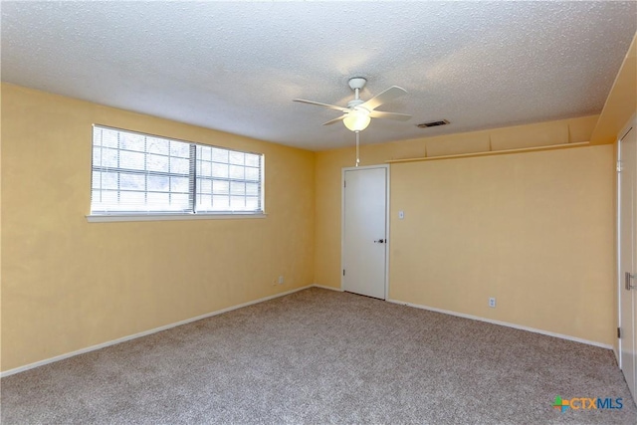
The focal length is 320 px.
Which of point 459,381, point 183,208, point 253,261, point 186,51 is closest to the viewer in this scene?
point 186,51

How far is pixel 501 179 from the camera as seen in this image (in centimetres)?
394

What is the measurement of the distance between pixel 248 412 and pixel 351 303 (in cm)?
280

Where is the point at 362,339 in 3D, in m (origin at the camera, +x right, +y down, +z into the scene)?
(0.48, 1.38, 3.44)

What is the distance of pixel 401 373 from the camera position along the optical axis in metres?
2.74

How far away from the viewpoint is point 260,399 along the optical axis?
2.35 m

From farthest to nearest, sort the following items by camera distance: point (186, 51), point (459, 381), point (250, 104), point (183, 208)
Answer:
1. point (183, 208)
2. point (250, 104)
3. point (459, 381)
4. point (186, 51)

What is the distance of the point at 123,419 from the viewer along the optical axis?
83.3 inches

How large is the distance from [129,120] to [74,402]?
2637 millimetres

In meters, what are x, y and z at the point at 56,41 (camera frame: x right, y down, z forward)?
(-1.65, -1.08, 2.00)

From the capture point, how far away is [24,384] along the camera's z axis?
8.30ft

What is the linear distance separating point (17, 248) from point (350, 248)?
13.6ft

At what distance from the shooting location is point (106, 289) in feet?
10.7

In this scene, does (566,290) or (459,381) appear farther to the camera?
(566,290)

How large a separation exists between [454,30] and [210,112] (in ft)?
8.32

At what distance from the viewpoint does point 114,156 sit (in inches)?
132

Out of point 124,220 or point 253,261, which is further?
point 253,261

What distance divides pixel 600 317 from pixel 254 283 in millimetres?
4192

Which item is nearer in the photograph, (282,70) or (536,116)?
(282,70)

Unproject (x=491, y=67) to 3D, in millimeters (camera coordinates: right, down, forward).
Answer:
(1267, -1067, 2332)

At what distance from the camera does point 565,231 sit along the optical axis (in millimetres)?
3545

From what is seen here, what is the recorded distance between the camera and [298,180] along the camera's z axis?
551 centimetres

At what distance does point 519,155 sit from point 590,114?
755mm
